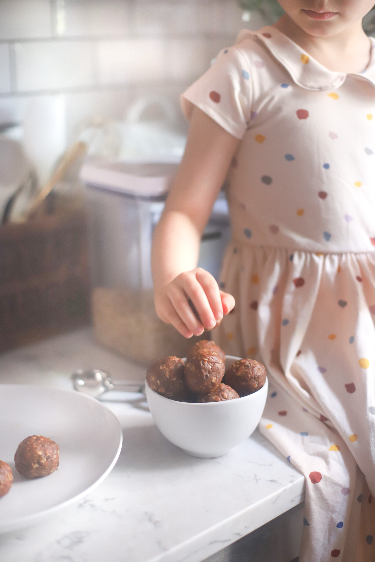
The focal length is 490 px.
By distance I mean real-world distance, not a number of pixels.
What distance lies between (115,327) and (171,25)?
0.55 meters

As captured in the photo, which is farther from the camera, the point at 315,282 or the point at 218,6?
the point at 218,6

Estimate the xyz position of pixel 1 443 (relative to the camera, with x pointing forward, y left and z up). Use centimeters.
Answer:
(46, 18, -15)

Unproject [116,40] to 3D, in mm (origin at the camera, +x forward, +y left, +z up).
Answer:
(824, 120, 409)

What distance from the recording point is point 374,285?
0.54 meters

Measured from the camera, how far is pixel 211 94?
0.54m

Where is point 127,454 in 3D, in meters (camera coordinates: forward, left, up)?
(0.47, 0.06, -0.17)

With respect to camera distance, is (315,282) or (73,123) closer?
(315,282)

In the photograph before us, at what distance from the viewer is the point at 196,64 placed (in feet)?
2.86

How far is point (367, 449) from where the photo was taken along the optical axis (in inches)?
18.4

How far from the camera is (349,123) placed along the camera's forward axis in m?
0.54

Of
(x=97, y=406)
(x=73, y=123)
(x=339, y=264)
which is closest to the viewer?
(x=97, y=406)

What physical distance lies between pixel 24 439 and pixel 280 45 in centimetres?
48

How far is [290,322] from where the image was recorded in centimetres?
56

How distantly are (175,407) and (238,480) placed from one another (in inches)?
3.5

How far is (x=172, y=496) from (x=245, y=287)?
10.6 inches

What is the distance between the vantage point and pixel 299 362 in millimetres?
539

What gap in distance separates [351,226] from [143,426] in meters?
0.32

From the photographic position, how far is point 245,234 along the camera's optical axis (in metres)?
0.60

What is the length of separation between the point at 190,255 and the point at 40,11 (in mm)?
483

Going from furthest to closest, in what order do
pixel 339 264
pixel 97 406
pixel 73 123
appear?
pixel 73 123 > pixel 339 264 > pixel 97 406

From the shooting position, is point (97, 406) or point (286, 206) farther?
point (286, 206)

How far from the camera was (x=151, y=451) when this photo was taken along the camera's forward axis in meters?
0.48
